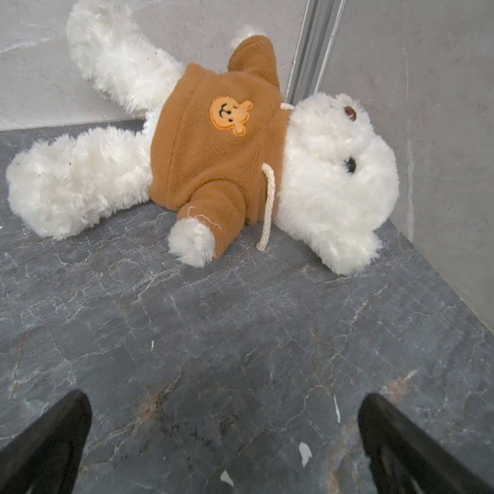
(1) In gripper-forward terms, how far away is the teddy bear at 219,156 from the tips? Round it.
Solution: around 6 inches
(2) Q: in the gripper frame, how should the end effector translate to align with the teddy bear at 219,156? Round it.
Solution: left: 0 inches; up: 2 inches
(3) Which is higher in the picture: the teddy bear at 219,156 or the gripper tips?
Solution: the teddy bear at 219,156
